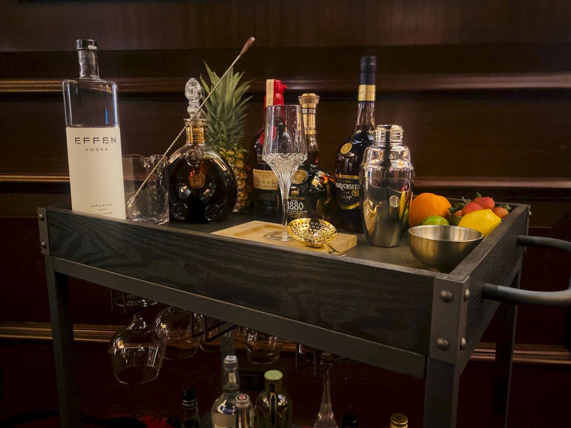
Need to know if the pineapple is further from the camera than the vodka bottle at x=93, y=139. Yes.
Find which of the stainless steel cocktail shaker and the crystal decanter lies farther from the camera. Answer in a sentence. The crystal decanter is further.
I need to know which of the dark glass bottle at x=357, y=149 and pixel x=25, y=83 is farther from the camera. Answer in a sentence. Pixel x=25, y=83 is deeper.
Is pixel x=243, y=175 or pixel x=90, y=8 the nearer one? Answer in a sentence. The closer one is pixel x=243, y=175.
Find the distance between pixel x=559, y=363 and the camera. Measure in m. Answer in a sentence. Pixel x=559, y=363 sits about 1.59 m away.
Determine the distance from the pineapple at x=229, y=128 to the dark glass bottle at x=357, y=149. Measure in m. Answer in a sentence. The distance is about 0.29 m.
